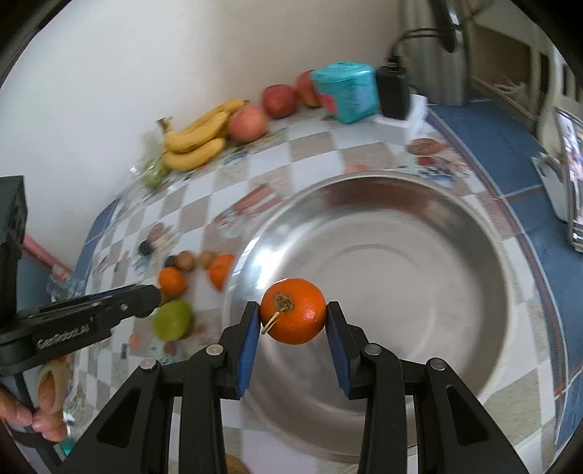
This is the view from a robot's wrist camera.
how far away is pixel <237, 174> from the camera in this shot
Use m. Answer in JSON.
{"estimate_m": 0.331}

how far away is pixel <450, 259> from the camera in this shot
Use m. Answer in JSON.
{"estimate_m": 0.156}

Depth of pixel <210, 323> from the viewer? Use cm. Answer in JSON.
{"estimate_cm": 21.8}

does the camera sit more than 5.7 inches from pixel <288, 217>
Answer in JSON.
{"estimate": true}

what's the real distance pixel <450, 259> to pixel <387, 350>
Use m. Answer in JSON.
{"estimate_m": 0.135}

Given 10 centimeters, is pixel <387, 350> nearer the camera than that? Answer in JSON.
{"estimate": true}

